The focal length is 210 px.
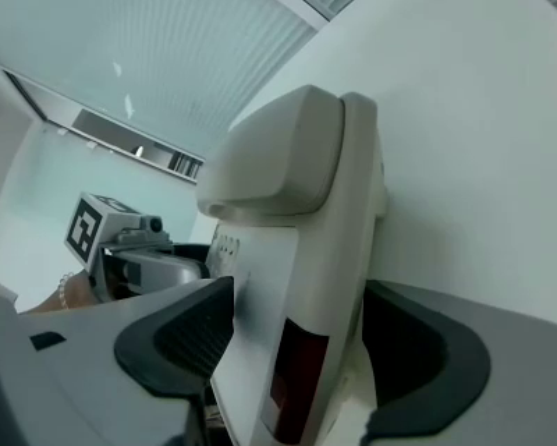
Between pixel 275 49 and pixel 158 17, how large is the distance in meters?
0.319

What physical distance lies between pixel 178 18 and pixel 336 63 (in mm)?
439

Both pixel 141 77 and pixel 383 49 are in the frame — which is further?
pixel 141 77

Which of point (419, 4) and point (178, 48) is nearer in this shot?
point (419, 4)

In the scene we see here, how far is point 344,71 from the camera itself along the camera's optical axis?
19.9cm

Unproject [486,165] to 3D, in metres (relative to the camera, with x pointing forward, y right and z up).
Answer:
(0.076, 0.106, 0.023)

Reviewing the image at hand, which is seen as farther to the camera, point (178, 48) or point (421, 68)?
point (178, 48)

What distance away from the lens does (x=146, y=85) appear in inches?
23.53

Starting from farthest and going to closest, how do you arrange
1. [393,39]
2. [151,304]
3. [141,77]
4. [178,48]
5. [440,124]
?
[141,77] > [178,48] > [393,39] > [440,124] > [151,304]

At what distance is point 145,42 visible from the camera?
408 mm

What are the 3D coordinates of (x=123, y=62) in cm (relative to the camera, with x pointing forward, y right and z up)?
(48.7, -54.2, 49.8)

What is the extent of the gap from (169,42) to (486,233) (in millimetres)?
713

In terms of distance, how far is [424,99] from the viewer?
0.110 metres

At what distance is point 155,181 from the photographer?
164.4 centimetres

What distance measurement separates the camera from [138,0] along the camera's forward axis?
277mm

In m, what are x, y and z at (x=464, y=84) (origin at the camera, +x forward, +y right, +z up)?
(0.083, 0.117, 0.080)

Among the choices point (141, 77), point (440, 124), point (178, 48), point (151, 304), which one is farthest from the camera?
point (141, 77)

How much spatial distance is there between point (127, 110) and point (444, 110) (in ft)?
3.787

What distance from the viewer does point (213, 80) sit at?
20.92 inches

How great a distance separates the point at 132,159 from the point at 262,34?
1.750 metres

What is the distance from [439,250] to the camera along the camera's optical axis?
9.6 centimetres

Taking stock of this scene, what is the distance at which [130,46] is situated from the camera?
0.424 metres

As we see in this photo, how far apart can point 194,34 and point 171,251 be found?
522 millimetres
